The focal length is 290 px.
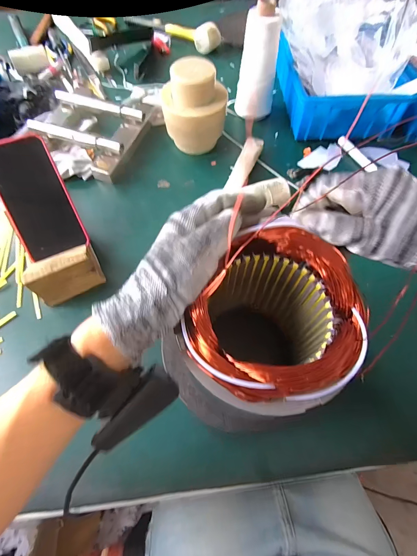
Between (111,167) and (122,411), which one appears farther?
(111,167)

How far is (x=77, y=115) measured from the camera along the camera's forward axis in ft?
1.879

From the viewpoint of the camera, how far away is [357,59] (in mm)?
565

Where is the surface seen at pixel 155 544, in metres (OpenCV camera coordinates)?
(-0.079, 0.400, 0.434)

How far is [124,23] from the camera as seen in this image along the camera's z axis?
30.81 inches

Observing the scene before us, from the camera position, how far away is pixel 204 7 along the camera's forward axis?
2.735ft

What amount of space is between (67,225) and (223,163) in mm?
295

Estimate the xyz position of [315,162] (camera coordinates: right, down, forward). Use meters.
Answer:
(0.197, -0.212, 0.531)

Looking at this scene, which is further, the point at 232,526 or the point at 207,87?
the point at 207,87

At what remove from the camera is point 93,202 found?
0.484 meters

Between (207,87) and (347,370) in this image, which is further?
(207,87)

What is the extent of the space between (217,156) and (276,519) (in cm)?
59.2

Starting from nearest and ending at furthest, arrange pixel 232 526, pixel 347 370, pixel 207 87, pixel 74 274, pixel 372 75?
pixel 347 370 < pixel 74 274 < pixel 232 526 < pixel 207 87 < pixel 372 75

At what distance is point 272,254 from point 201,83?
1.164 ft

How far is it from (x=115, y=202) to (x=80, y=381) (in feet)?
1.233

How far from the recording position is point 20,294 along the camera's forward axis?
40.6 cm

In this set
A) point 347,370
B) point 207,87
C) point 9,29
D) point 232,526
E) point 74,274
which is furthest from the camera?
point 9,29

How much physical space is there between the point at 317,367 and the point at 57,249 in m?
0.366

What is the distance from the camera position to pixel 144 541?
0.449 metres

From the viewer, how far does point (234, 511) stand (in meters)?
0.427

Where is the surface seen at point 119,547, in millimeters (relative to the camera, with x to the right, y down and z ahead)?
(-141, 428, 459)

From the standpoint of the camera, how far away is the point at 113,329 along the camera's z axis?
0.606ft

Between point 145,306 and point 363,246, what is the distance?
164 mm
